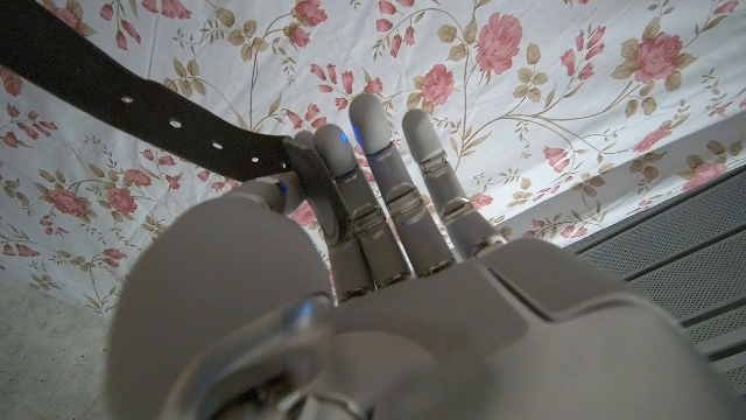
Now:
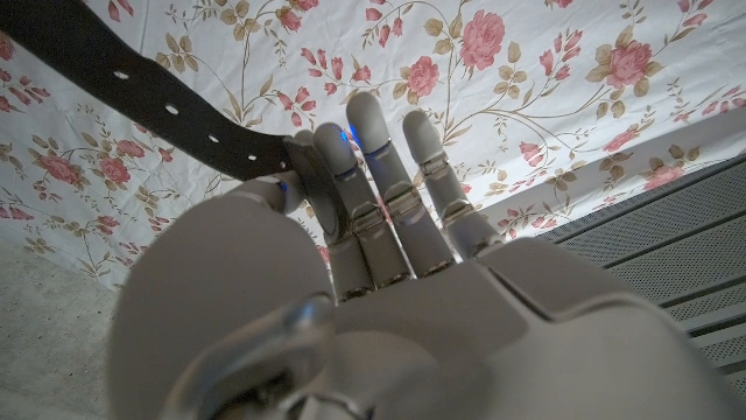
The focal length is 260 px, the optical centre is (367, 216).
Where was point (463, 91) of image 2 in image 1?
[480, 97]
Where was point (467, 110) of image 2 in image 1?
[486, 116]
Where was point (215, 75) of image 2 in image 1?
[222, 97]
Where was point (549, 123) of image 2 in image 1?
[574, 125]
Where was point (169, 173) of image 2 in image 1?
[177, 200]
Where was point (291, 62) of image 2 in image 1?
[301, 79]
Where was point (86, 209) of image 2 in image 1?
[93, 242]
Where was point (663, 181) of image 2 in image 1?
[705, 179]
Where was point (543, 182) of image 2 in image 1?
[569, 189]
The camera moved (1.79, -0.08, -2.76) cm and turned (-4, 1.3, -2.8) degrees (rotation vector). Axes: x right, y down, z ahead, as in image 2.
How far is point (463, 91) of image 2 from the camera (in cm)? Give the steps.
Same point in image 1: (480, 97)
Lens distortion: small, but non-square pixels can throw off triangulation
Estimated depth ~ 39.9 cm
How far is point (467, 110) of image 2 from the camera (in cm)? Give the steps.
Same point in image 1: (486, 116)
Lens distortion: small, but non-square pixels can throw off triangulation
Estimated depth ~ 41.3 cm
